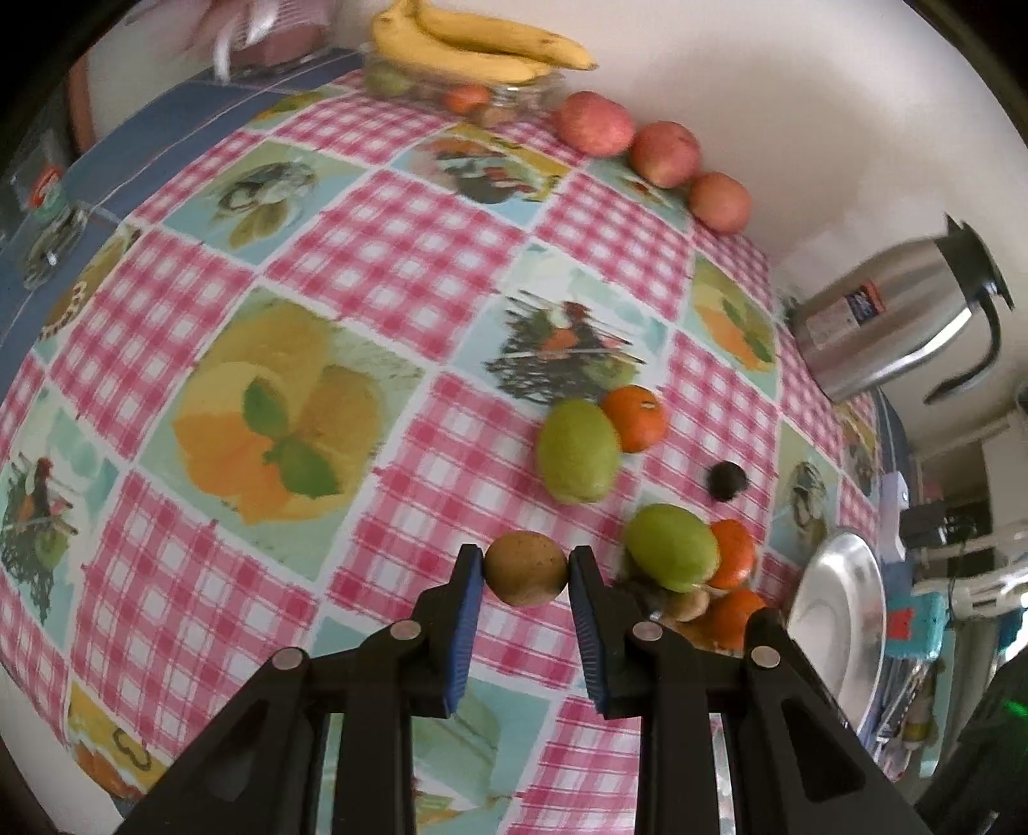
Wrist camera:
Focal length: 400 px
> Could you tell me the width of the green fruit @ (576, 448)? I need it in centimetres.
3.9 cm
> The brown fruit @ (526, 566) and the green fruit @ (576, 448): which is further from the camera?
The green fruit
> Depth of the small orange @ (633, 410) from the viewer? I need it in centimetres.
19.5 cm
